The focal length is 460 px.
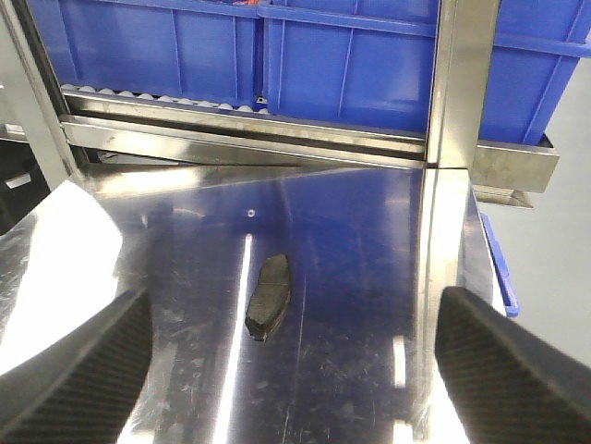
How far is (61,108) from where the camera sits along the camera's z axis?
2.413ft

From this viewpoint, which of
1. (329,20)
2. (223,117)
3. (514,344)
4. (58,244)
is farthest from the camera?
(223,117)

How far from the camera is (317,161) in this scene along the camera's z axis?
0.716 meters

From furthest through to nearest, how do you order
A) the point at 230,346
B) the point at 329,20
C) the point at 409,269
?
1. the point at 329,20
2. the point at 409,269
3. the point at 230,346

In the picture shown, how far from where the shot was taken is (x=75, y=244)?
1.911 ft

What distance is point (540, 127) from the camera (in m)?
0.717

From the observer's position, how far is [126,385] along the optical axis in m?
0.105

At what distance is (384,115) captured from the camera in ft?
2.456

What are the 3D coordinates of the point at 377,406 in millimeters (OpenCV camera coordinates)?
(67, 162, 380)

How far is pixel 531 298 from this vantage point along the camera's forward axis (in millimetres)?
1450

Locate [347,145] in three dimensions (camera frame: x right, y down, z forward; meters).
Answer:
(0.083, -0.100, 0.733)

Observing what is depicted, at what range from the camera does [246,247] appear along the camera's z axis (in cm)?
55.8

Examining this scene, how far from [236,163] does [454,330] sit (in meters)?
0.645

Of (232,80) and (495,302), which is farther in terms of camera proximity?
(232,80)

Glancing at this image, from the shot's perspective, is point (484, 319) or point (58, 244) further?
point (58, 244)

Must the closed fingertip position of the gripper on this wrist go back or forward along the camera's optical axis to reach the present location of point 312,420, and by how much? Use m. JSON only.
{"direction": "forward", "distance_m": 0.253}

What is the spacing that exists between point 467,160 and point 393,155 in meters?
0.113

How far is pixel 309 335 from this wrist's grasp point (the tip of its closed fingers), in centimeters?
33.6

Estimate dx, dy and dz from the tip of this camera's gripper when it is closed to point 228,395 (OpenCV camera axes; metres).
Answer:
(-0.058, 0.130, 0.276)

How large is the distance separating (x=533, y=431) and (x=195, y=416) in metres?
0.354

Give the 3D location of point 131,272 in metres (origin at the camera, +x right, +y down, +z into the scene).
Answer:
(-0.189, 0.073, 0.532)

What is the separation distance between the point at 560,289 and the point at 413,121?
1.045 m

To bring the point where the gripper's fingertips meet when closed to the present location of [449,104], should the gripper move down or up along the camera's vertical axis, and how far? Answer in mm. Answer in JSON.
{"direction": "up", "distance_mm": 169}

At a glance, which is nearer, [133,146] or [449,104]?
[449,104]

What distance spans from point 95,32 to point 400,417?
747 mm

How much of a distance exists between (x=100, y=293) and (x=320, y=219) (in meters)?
0.273

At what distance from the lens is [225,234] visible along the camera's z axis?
22.87 inches
